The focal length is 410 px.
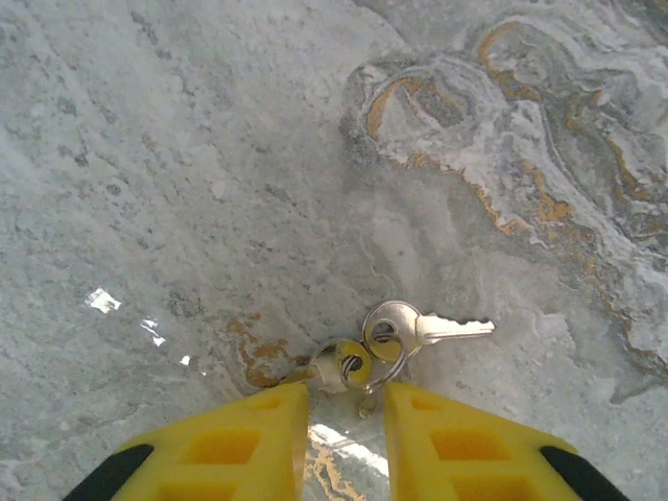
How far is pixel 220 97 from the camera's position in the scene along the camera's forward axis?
81 millimetres

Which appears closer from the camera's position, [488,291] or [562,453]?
[562,453]

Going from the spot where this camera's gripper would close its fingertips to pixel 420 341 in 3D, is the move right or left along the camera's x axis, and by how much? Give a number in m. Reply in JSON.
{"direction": "right", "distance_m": 0.017}

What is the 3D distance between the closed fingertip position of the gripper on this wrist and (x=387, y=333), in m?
0.019

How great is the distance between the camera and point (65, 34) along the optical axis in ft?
0.253

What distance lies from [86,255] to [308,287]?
47mm

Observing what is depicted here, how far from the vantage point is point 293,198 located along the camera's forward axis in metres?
0.086

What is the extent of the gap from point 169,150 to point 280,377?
54 millimetres

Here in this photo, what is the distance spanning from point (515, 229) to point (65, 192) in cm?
9.5

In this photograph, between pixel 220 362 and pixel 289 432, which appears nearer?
pixel 289 432

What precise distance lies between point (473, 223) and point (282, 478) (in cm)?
6.2

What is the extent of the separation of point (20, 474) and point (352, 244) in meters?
0.092

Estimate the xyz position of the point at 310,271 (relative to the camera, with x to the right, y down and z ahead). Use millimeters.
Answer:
(-6, 4, 89)

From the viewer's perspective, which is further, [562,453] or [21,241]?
[21,241]

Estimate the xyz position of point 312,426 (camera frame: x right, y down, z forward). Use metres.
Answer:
(-0.006, 0.041, 0.096)

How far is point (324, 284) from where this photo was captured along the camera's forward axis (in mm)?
90

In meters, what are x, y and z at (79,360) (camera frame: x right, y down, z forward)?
(-0.057, 0.024, 0.089)

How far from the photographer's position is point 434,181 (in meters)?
0.088

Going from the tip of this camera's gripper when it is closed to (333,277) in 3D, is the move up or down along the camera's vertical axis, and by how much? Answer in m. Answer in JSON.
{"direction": "up", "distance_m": 0.029}

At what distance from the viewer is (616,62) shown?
0.086 meters

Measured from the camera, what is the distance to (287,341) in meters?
0.092

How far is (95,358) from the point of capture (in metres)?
0.089

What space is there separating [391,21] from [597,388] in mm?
98

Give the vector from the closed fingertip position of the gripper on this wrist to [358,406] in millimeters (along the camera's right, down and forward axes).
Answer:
(3, 1, 3)

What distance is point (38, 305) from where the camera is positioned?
8.6 cm
